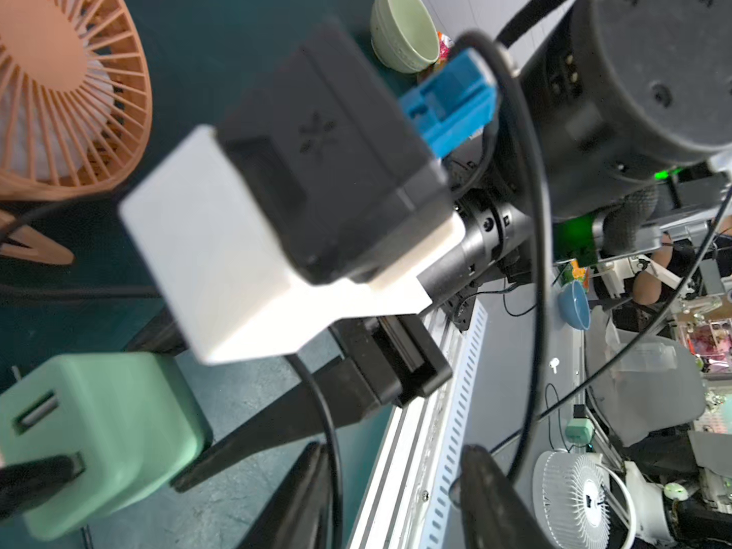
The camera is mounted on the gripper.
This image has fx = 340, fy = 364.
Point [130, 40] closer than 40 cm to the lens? Yes.
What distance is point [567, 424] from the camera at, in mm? 658 mm.
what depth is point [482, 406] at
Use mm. 475 mm.
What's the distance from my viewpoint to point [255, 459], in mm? 264 mm.
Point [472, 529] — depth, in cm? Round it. 7 cm.
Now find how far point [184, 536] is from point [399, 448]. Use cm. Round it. 20 cm.
